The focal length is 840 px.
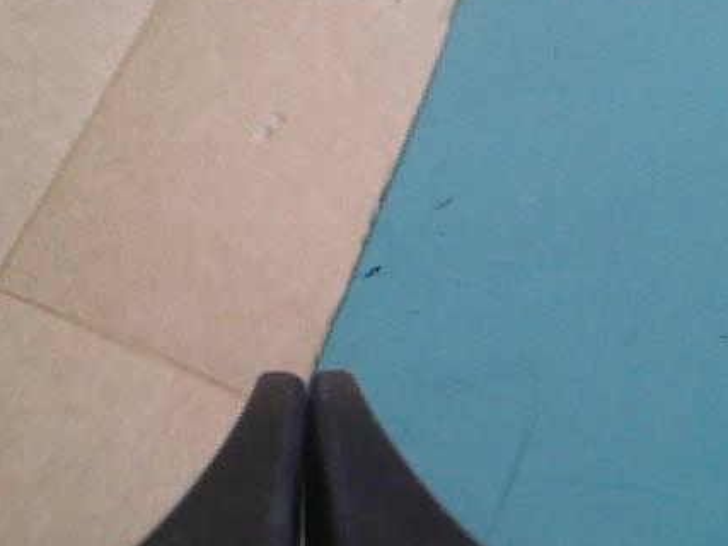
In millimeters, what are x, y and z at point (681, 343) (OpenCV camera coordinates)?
(89, 19, 250)

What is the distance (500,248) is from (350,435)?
165 mm

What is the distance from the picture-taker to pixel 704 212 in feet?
0.87

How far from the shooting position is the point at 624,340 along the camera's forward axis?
0.25 m

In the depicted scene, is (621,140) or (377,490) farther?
(621,140)

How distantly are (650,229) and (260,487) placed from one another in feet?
0.66

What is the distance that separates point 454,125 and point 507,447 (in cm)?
9.9

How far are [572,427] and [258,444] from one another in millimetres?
164

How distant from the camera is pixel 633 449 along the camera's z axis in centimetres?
24.2

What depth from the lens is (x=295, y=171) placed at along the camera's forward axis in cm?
25.3

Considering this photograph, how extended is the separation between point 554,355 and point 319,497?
163mm

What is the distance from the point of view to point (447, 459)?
23.8 cm

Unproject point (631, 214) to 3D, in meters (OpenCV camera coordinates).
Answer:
(0.080, -0.018, 0.262)

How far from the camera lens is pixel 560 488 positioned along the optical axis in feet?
0.78

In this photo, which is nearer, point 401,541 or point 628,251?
point 401,541

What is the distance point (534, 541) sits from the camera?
23.2 cm

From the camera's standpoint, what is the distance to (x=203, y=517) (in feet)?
0.27

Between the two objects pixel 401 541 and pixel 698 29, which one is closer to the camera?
pixel 401 541

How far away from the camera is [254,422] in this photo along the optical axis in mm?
101

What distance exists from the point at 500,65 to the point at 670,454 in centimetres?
12.8

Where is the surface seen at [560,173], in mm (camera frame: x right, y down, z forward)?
(60, -31, 266)
